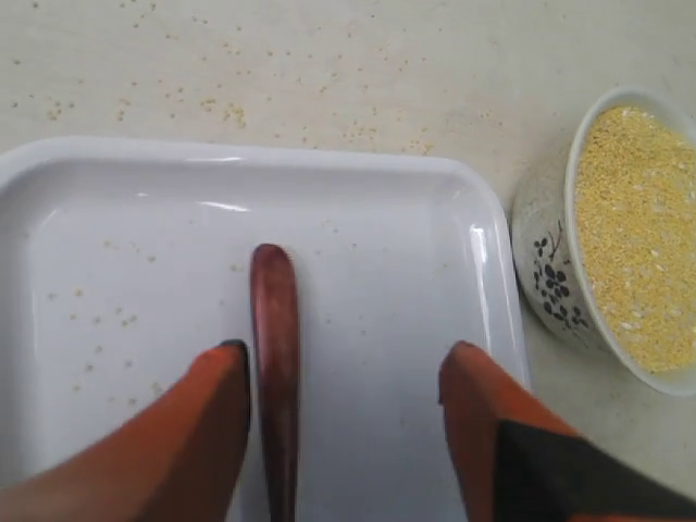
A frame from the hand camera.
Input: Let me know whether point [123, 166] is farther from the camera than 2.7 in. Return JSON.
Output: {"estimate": true}
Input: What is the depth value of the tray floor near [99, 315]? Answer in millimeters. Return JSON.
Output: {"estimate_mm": 151}
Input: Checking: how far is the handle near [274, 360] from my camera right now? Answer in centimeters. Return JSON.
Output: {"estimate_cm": 16.4}
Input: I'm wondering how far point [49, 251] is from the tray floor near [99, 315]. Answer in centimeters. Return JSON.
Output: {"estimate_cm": 2.2}
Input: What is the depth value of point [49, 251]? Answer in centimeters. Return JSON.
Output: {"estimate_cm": 14.6}
